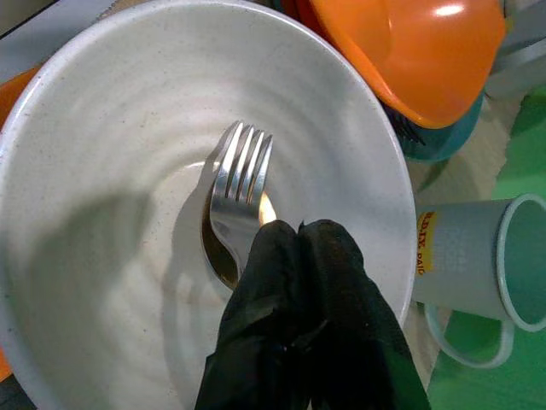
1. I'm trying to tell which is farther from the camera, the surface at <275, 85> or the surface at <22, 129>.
The surface at <275, 85>
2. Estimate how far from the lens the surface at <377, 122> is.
About 153 millimeters
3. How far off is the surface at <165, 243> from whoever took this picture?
About 148 millimeters
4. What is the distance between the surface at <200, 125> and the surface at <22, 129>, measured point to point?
About 73 millimeters
